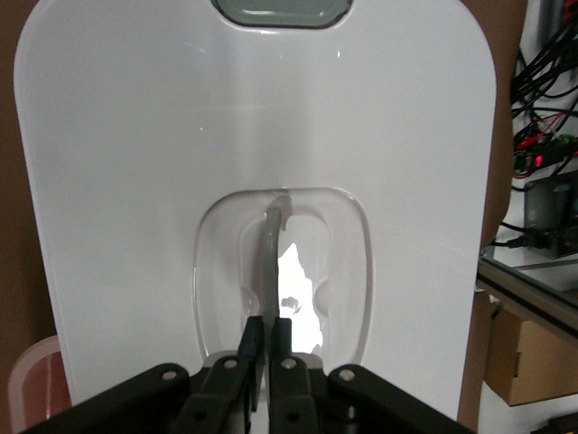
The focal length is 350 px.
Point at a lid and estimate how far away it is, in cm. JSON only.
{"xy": [135, 182], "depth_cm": 18.5}
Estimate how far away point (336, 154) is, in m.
0.201
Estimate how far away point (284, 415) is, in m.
0.086
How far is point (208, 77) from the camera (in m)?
0.178
